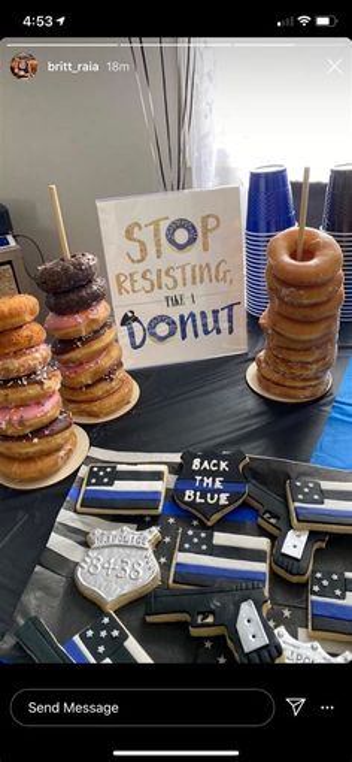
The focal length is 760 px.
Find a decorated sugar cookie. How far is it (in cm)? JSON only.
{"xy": [221, 617], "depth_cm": 69.4}
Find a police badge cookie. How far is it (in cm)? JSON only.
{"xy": [118, 567], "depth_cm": 75.6}
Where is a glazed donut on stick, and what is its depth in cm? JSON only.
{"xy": [285, 339], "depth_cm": 94.8}
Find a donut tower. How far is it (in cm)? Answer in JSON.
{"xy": [84, 332], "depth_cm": 92.7}
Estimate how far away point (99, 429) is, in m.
0.960
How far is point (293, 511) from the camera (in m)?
0.783
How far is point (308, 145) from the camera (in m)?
1.150
